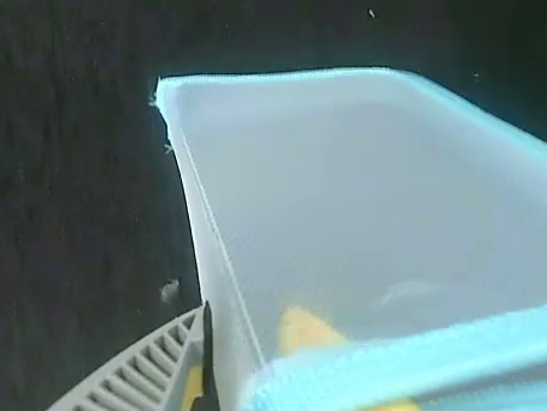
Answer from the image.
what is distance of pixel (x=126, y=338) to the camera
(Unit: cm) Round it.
about 34 cm
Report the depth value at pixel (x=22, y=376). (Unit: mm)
about 343 mm
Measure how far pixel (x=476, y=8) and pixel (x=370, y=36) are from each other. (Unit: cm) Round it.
about 7 cm
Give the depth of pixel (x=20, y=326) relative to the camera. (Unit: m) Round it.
about 0.35 m
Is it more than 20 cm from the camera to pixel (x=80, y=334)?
yes
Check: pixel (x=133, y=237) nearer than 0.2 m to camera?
no
